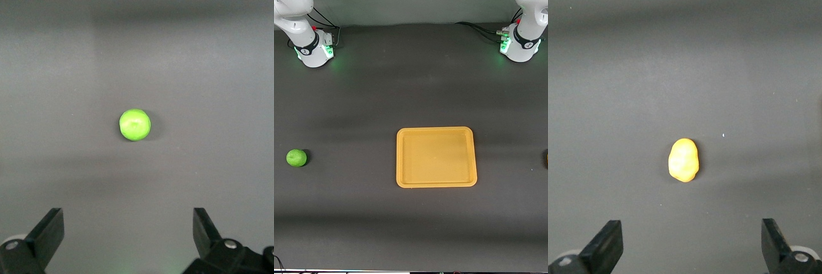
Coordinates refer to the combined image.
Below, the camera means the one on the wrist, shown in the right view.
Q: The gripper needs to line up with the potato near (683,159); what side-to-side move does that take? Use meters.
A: Left: 0.041 m.
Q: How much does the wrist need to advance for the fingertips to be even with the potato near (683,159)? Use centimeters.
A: Approximately 34.8 cm.
